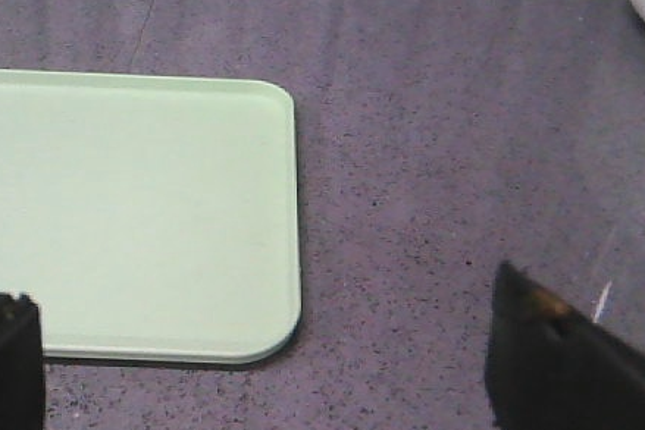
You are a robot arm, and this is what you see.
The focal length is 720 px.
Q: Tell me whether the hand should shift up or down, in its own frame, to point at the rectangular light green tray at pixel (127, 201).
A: It's down.
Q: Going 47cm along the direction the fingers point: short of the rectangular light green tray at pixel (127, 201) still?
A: nope
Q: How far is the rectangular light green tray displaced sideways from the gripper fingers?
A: Around 7.9cm to the left.
